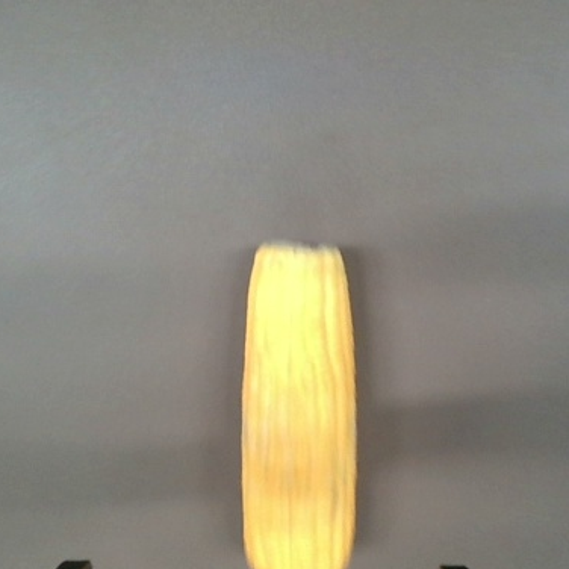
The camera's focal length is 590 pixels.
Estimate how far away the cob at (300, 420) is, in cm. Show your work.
Physical span ≈ 4.8 cm
Endpoints: (242, 420), (356, 420)
Span in pixels = 356 - 242 = 114 px
Distance = focal length × physical span / span in pixels = 590 × 4.8 / 114 = 24.8 cm
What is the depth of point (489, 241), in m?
0.25
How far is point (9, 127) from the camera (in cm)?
24.6
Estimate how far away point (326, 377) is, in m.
0.24
